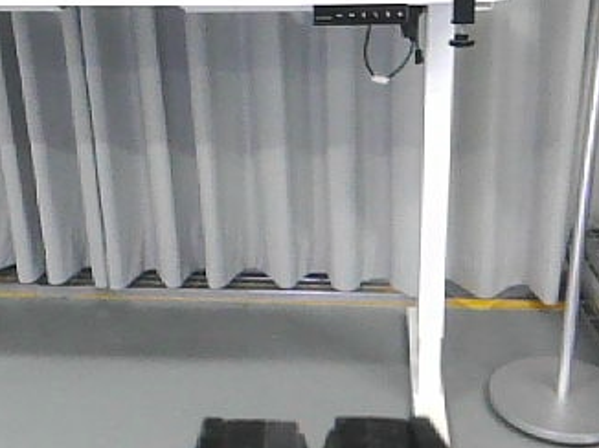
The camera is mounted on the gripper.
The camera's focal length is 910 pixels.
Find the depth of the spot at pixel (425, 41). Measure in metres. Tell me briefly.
Roughly 1.48 metres.
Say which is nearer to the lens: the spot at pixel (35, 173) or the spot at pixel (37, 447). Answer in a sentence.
It's the spot at pixel (37, 447).
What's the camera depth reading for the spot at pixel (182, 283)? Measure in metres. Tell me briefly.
Roughly 2.21 metres from the viewpoint.
